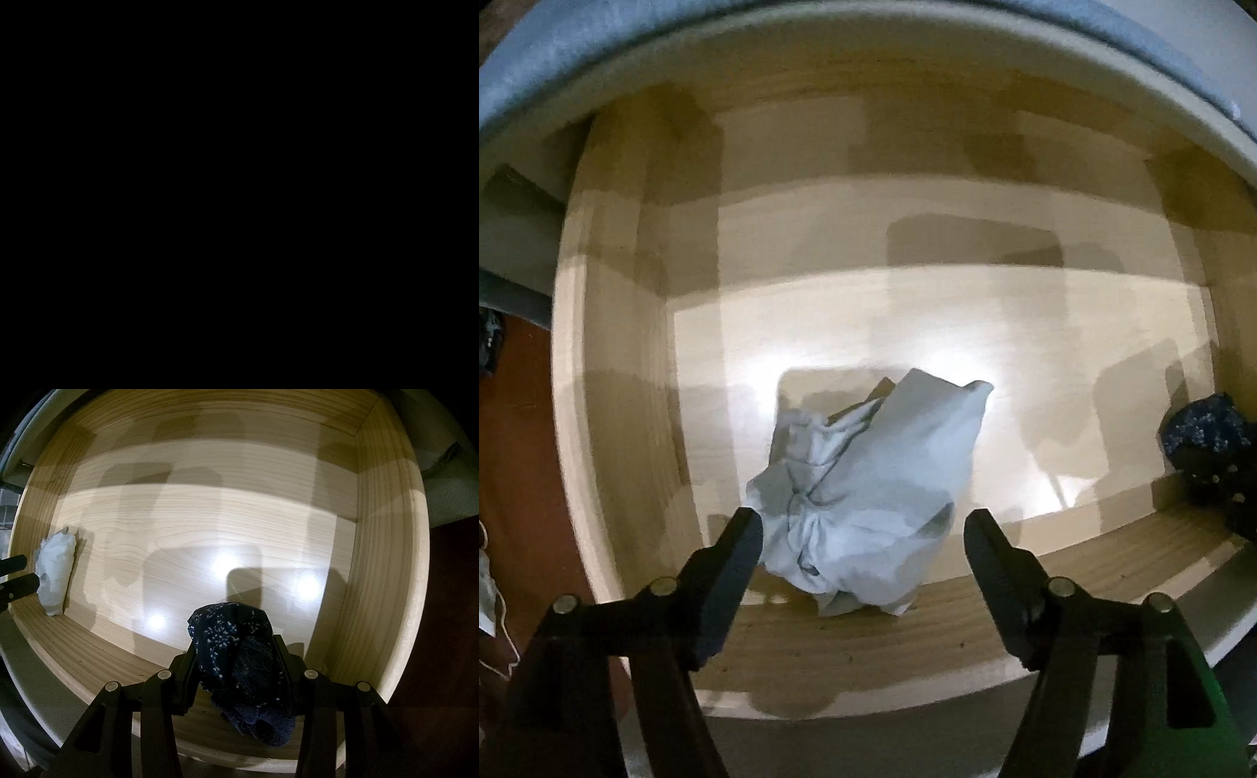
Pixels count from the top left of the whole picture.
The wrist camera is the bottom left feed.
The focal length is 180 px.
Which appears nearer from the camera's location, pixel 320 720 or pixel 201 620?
pixel 320 720

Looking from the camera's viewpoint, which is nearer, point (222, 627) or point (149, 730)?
point (149, 730)

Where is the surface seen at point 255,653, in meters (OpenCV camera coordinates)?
(0.009, 0.032, 0.092)

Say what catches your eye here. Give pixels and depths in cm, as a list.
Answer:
- dark blue patterned underwear [240, 664]: 8.9 cm

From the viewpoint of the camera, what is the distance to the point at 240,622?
10.0 cm

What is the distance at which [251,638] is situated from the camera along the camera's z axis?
0.328 feet

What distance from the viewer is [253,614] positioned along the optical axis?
106 mm

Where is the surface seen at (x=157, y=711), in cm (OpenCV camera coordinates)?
(-3.0, 4.4, 5.3)

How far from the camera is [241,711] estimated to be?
0.271 ft

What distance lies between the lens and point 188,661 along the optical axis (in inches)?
3.52

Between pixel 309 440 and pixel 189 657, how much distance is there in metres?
0.221

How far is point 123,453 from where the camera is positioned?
0.478 ft

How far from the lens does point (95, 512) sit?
16.0cm

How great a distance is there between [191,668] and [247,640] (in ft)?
0.109

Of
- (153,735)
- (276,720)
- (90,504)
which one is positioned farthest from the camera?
(90,504)

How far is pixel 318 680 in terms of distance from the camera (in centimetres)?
7.1

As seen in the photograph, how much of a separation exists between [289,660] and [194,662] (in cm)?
4.9

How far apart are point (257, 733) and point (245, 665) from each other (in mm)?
47
